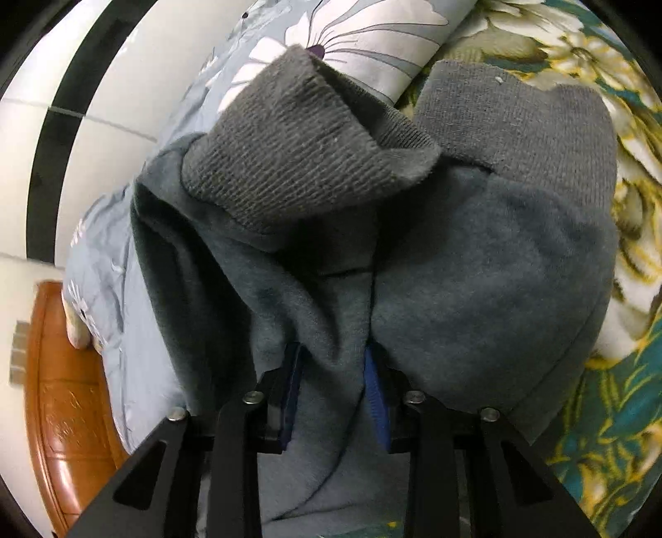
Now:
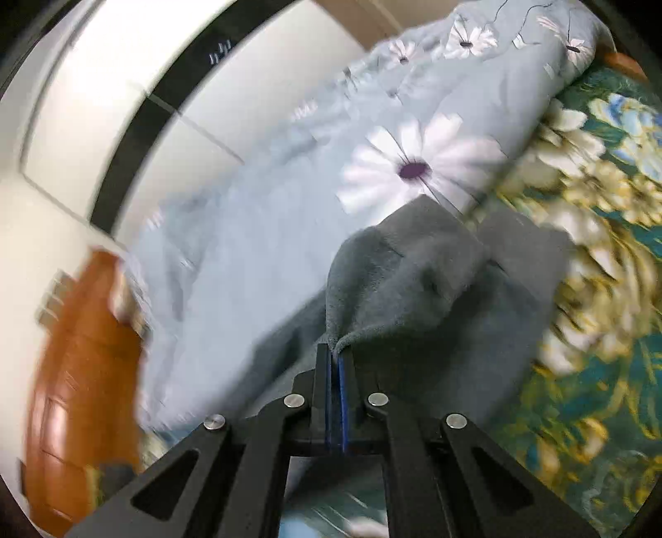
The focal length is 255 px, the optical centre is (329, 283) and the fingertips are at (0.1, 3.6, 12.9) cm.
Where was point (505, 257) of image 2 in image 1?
[486, 144]
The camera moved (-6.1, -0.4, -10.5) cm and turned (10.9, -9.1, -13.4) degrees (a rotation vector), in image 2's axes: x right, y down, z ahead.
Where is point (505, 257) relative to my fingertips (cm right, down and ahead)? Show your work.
In image 1: (486, 144)
Lens distortion: too large to triangulate
Depth by eye ≈ 17.4 cm
Right of the camera ≈ 14.7 cm
Down from the camera ≈ -2.2 cm
From the fingertips = (right, down, depth) - fingertips = (14.7, -2.2, 17.4) - (0.1, 3.6, 12.9) = (14.6, -5.8, 4.5) cm
Between the fingers? no
